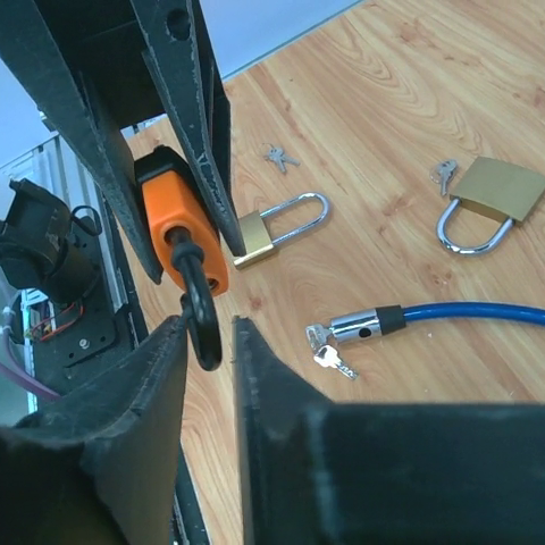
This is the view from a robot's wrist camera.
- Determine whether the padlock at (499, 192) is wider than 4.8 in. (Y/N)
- N
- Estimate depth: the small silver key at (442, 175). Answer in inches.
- 18.7 in, roughly.
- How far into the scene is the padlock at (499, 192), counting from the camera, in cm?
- Maybe 43.2 cm.
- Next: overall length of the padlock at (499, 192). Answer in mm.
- About 99 mm.
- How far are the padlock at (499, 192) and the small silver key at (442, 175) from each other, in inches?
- Looks like 2.3 in.
